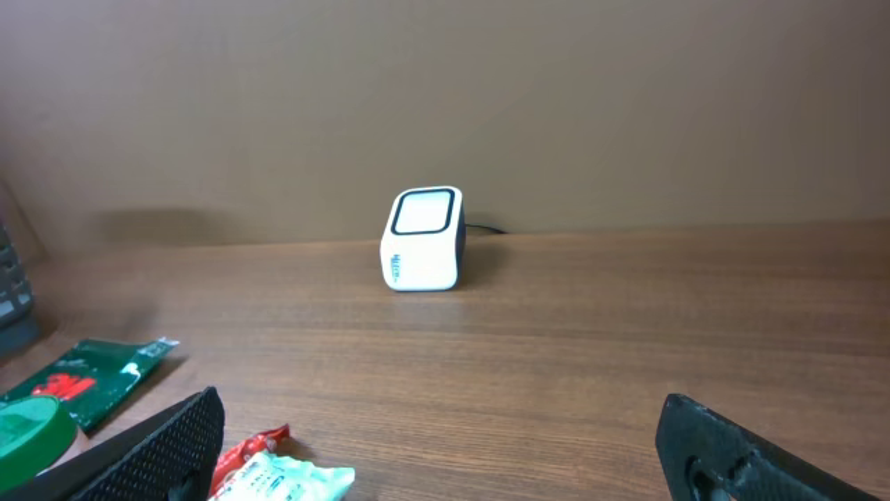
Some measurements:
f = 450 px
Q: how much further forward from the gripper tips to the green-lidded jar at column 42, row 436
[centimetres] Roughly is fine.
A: 13
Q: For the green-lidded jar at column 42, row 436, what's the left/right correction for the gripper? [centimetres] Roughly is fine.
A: 25 to the left
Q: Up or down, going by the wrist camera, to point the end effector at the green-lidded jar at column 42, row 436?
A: down
